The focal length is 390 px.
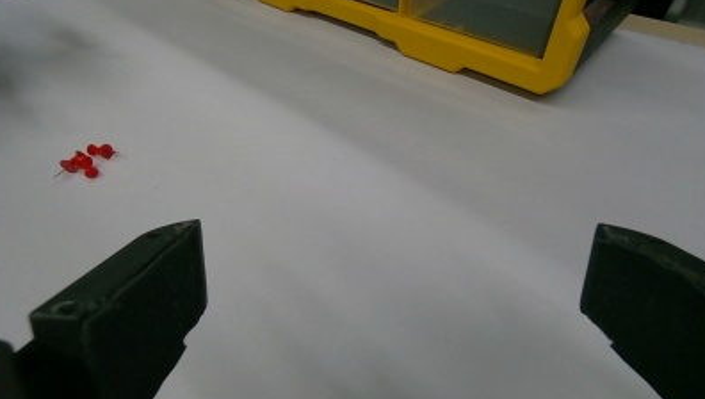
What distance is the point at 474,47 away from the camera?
0.901 ft

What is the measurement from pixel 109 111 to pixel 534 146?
29.8cm

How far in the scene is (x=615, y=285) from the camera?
7.4 centimetres

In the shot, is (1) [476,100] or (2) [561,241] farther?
(1) [476,100]

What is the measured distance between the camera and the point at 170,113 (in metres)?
0.280

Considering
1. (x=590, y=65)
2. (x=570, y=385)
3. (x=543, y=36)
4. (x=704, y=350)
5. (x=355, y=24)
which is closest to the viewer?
(x=704, y=350)

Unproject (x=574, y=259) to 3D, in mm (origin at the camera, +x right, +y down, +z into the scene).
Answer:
(104, 28, 181)

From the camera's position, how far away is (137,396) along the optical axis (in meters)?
0.065

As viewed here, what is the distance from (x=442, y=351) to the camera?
15.5 cm

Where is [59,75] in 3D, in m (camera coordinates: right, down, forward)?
(-0.248, -0.105, 0.326)

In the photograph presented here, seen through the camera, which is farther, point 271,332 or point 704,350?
point 271,332

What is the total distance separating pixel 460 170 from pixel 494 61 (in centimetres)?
9.6

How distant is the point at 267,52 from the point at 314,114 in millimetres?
106

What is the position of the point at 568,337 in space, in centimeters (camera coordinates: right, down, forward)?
(8.8, 5.6, 15.6)

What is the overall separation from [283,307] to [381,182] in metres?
0.089

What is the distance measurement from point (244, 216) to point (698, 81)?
12.75 inches

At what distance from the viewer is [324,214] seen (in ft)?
0.681

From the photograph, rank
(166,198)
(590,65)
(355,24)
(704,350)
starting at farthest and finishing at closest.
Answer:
1. (355,24)
2. (590,65)
3. (166,198)
4. (704,350)

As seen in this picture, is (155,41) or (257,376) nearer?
(257,376)

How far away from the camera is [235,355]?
15.9 cm

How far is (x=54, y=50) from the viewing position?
14.15 inches

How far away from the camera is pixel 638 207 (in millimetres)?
199

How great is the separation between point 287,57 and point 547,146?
21.4 centimetres
